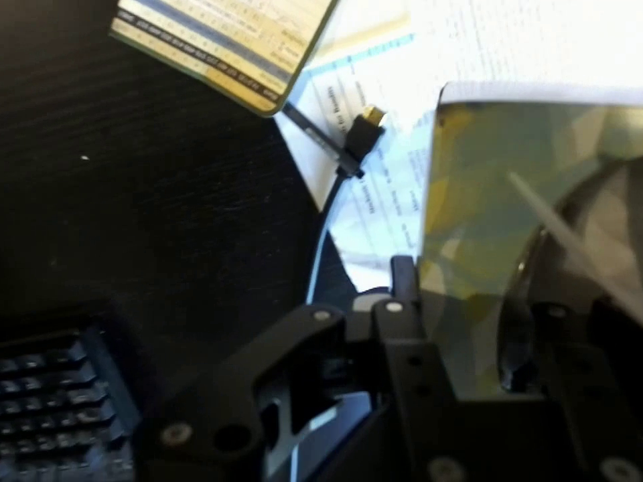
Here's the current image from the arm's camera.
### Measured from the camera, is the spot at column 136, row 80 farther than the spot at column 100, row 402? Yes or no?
No

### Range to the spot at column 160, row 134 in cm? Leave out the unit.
32.4

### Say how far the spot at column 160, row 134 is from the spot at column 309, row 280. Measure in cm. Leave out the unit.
14.5

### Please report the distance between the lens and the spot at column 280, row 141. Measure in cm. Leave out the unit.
32.2

